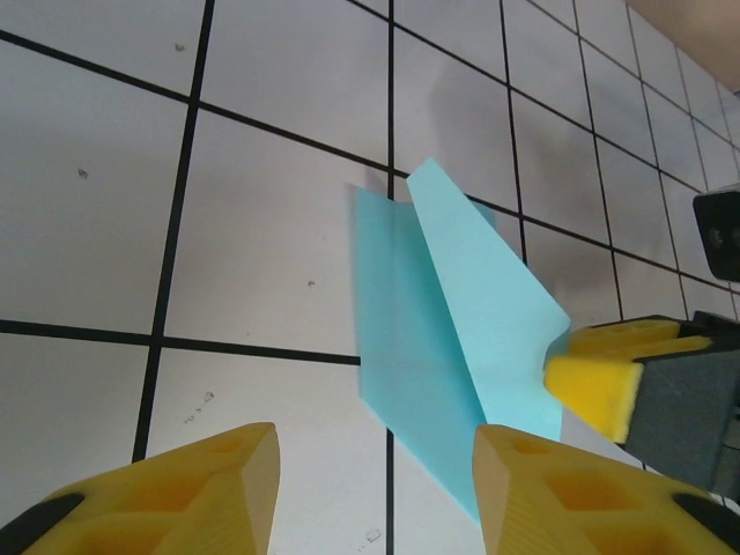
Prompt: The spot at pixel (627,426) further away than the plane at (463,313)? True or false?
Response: False.

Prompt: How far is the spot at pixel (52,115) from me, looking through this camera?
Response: 0.160 meters.

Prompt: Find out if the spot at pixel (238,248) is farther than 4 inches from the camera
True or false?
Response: True.

